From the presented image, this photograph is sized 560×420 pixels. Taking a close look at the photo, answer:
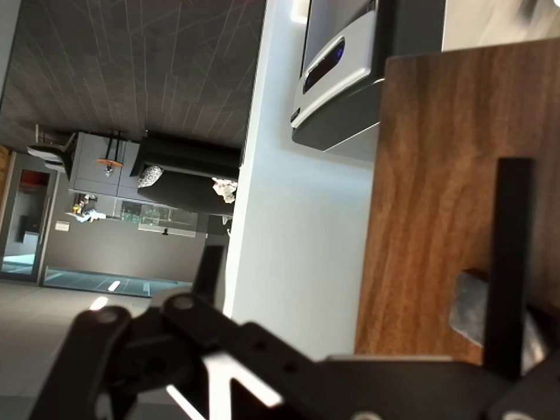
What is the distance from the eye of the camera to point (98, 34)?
3131 mm

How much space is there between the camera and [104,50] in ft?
11.054

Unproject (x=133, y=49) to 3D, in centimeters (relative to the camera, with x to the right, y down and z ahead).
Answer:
(-114.8, -125.8, 329.6)

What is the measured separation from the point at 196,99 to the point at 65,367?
426.8 cm

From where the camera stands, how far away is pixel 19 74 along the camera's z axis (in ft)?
13.201

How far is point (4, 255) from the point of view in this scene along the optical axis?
274.30 inches

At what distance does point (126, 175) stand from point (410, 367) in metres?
6.026

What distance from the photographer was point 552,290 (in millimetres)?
147

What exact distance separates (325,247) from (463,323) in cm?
86.2

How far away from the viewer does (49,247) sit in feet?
22.570

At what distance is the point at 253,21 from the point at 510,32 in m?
2.373

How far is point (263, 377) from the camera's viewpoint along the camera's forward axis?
8.1 centimetres

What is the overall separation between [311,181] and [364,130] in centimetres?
28.5

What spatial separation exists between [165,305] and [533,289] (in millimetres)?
122

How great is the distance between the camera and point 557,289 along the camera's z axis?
0.146 metres

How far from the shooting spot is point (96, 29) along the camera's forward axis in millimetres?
3058

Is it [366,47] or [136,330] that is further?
[366,47]

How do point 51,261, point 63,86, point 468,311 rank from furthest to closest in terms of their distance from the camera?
1. point 51,261
2. point 63,86
3. point 468,311

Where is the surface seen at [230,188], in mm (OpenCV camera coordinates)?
(-650, -284, 5516)

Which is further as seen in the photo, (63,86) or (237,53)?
(63,86)

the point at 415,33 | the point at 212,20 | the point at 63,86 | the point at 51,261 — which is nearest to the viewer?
the point at 415,33

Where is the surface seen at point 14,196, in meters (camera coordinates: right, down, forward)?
(-4.541, -0.226, 7.088)
